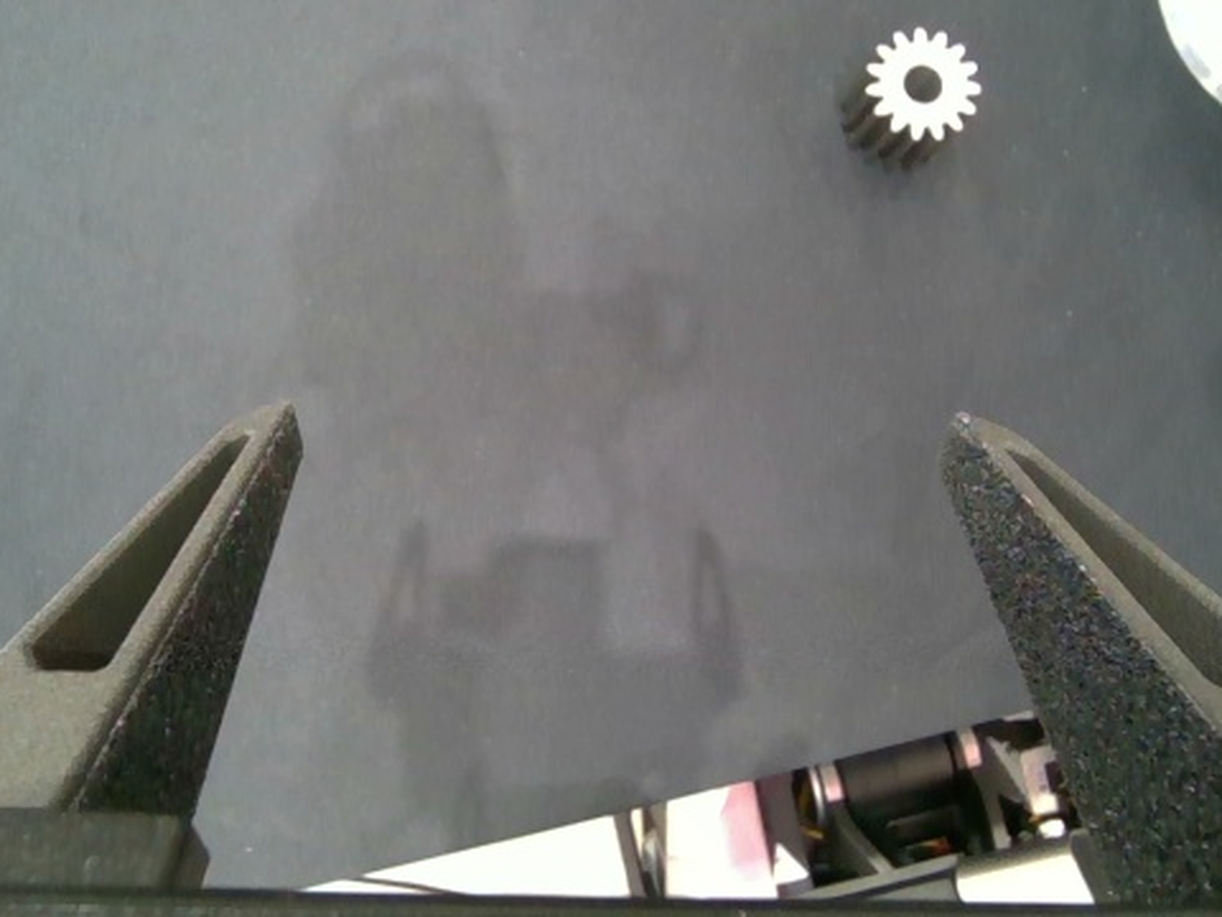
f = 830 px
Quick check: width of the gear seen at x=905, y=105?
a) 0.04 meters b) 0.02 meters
a
